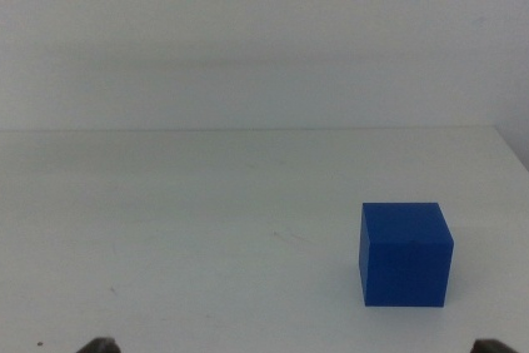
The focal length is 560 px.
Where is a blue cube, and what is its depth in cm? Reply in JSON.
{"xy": [405, 254], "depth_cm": 35.1}
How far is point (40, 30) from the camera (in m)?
0.594
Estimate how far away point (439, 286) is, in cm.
36.4
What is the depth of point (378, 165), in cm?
55.4
